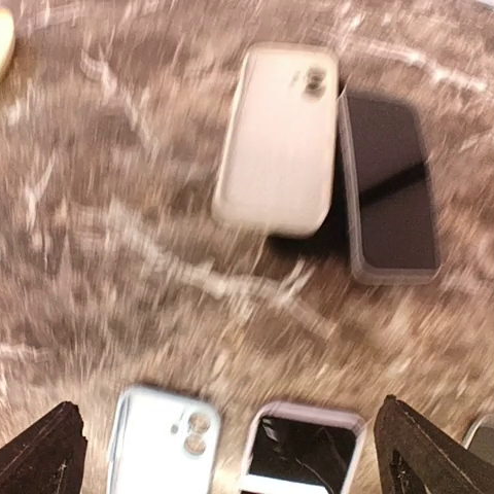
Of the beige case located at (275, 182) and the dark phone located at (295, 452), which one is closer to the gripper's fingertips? The dark phone
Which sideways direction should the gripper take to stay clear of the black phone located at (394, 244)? Left
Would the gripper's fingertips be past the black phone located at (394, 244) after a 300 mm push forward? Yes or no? Yes
